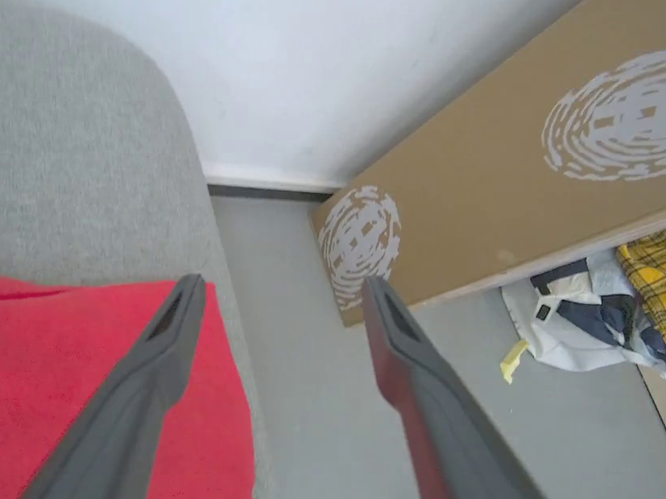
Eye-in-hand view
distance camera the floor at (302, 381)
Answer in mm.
Around 625 mm.
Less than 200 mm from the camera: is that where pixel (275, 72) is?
No.
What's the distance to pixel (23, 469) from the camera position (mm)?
Around 147 mm.
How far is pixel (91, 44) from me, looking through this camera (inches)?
Around 11 in.
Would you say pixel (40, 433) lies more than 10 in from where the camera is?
No.
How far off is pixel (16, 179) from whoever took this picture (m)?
Around 0.19 m.
